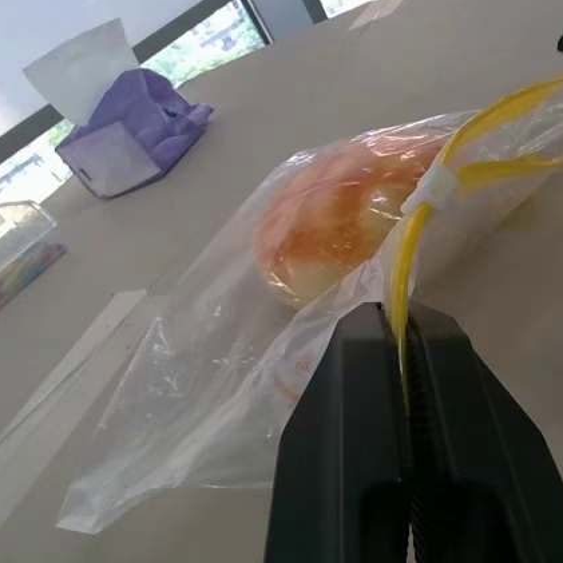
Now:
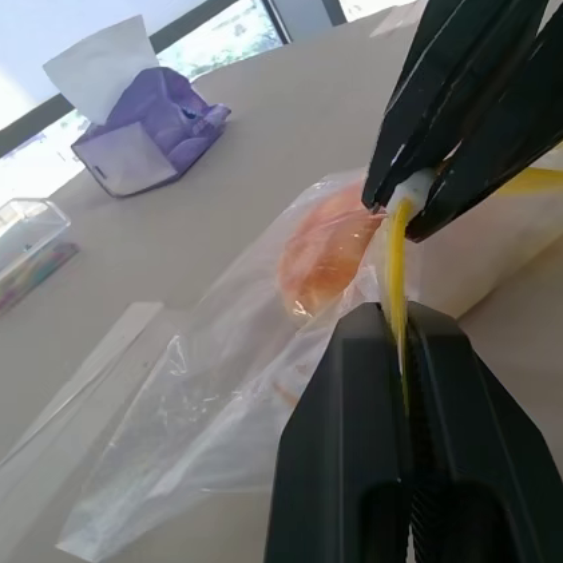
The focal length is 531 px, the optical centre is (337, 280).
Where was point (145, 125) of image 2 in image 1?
[126, 124]
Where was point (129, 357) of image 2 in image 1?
[112, 342]
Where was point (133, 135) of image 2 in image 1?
[115, 135]
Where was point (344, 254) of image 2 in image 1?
[315, 223]
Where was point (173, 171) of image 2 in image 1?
[156, 170]
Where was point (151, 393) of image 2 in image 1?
[133, 372]
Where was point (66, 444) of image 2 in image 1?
[50, 427]
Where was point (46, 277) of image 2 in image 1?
[34, 278]
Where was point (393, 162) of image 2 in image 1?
moved
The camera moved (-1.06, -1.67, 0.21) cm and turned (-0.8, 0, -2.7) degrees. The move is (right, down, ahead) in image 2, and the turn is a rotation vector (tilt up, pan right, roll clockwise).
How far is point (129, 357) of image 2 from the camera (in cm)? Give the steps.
In image 1: (112, 342)
Lens distortion: small
Without the rotation = (112, 342) rotated by (0.8, 0, 2.7) degrees = (110, 324)
Disparity in y = 324 - 357 = -33 px
Pixels from centre = 324 - 280 = 44 px
Depth = (focal length * move down - pixels from centre * move ahead) / disparity = (531 * (-1.67) - 44 * 0.21) / (-33) = (-886.77 - 9.24) / (-33) = -896.01 / (-33) = 27.2 cm
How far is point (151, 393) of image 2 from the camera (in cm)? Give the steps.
In image 1: (133, 372)
Lens distortion: small
Without the rotation = (133, 372) rotated by (0.8, 0, 2.7) degrees = (130, 355)
Disparity in y = 355 - 393 = -38 px
Pixels from centre = 355 - 280 = 75 px
Depth = (focal length * move down - pixels from centre * move ahead) / disparity = (531 * (-1.67) - 75 * 0.21) / (-38) = (-886.77 - 15.75) / (-38) = -902.52 / (-38) = 23.8 cm
